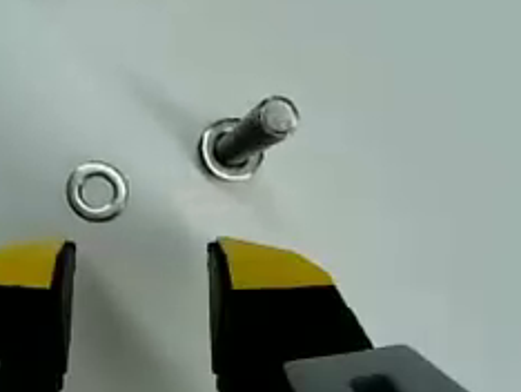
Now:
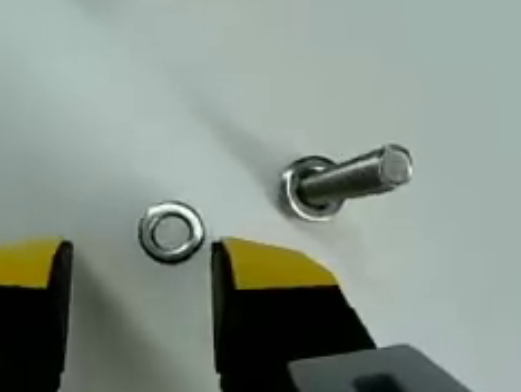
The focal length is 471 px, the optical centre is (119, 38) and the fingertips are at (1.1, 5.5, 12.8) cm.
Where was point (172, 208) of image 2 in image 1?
[97, 168]
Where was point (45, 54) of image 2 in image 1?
out of view
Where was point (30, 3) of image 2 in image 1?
out of view
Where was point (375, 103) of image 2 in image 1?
[317, 76]
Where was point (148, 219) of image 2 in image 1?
[74, 177]
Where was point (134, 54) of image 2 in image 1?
[65, 27]
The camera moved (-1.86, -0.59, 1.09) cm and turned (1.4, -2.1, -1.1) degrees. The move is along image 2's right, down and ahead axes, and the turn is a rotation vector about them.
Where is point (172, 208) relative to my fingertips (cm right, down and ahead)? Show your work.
Match in image 1: (97, 168)
Lens distortion: small
With the camera's turn undone = (97, 168) rotated by (-1.4, 2.1, 1.1) degrees = (112, 180)
Disparity in x = 112 - 172 = -60 px
Pixels from centre = 112 - 119 = -7 px
Depth = (focal length × move right - pixels from centre × move ahead) / disparity = (471 × (-1.86) - (-7) × 1.09) / (-60) = (-876.06 - (-7.63)) / (-60) = -868.43 / (-60) = 14.5 cm
Right of the camera ≈ 1.7 cm
Down from the camera ≈ 5.5 cm
From the fingertips = (right, down, depth) - fingertips = (1.7, 5.5, 14.5) - (1.1, 5.5, 12.8) = (0.6, 0.0, 1.7) cm
Between the fingers? no
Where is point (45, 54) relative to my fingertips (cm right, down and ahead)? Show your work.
Match in image 1: out of view, so can't triangulate
Estimated depth ≈ 15.9 cm
Right of the camera = (x - centre x) × depth / focal length = (45 - 119) × 15.9 / 471 = -2.5 cm
Down from the camera = (y - centre y) × depth / focal length = (54 - 38) × 15.9 / 471 = 0.5 cm
From the fingertips = (right, down, depth) - fingertips = (-2.5, 0.5, 15.9) - (1.1, 5.5, 12.8) = (-3.6, -5.0, 3.1) cm
Between the fingers? no
